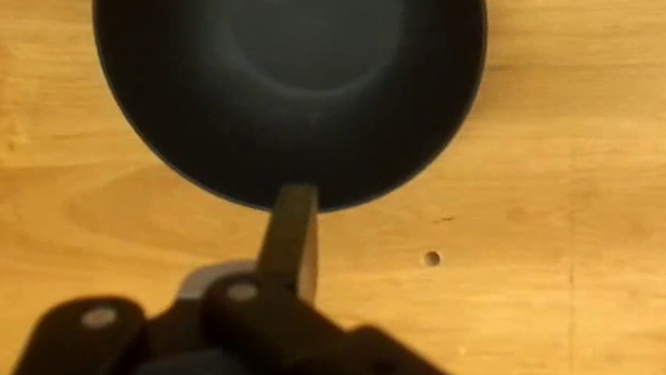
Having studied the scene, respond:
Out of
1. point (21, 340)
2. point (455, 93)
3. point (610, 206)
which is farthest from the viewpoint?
point (21, 340)

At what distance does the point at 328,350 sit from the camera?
0.096m

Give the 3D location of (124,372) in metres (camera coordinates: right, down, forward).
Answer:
(-0.026, 0.023, 0.103)

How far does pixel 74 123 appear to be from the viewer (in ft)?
1.531

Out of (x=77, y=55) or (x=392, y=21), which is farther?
(x=77, y=55)

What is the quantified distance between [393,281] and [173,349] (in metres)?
0.373

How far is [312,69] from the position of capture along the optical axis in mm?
427

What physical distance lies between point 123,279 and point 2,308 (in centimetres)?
8.5

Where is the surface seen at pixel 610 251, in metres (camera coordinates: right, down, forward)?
(0.160, 0.037, 0.454)

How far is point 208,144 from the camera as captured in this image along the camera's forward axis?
40.7 cm

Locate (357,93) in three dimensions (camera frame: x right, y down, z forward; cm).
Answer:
(1.3, -5.1, 42.5)

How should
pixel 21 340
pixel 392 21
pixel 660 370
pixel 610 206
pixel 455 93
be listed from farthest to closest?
1. pixel 21 340
2. pixel 660 370
3. pixel 610 206
4. pixel 392 21
5. pixel 455 93

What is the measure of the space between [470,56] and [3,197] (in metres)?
0.299

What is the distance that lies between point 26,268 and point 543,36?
0.343 m

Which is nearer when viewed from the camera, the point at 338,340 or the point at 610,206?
the point at 338,340

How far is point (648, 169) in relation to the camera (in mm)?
430

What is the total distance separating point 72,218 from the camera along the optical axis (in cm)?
49.3

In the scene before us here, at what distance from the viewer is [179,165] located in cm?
39.4

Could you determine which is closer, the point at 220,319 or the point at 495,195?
the point at 220,319

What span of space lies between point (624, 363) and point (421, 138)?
211mm

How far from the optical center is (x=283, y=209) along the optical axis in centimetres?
14.5

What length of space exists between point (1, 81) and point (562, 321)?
1.166 feet

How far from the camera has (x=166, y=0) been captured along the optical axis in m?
0.392
